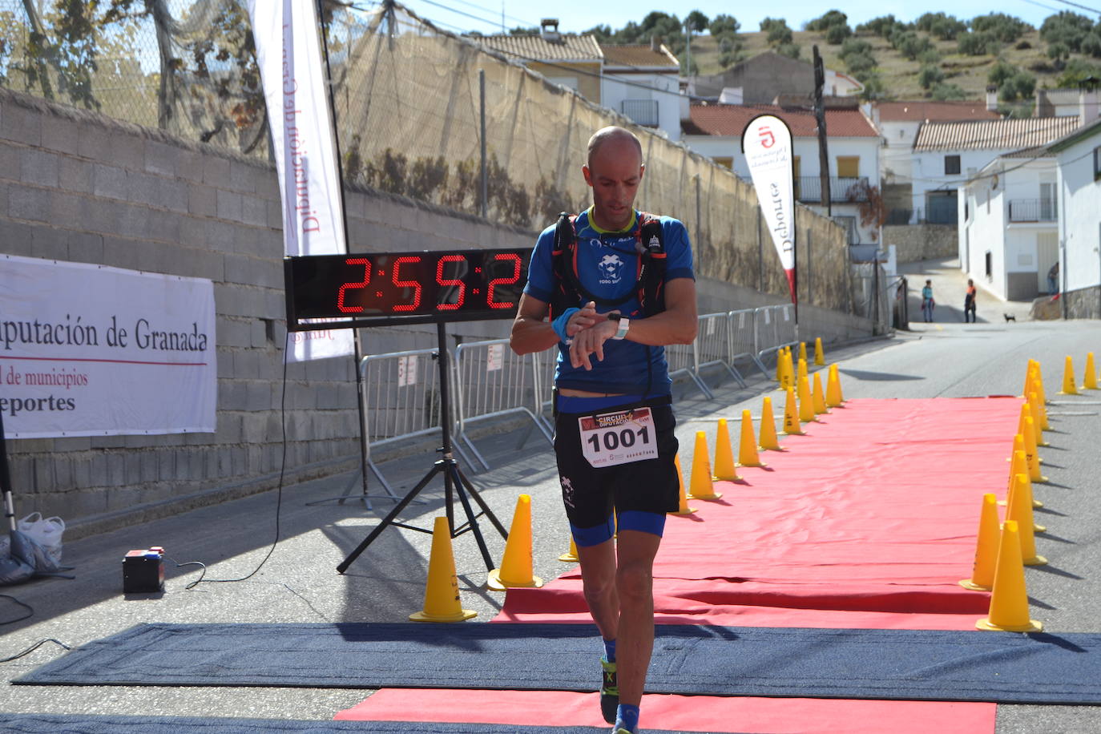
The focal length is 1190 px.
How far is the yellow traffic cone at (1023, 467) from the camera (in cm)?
727.7
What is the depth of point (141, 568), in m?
7.00
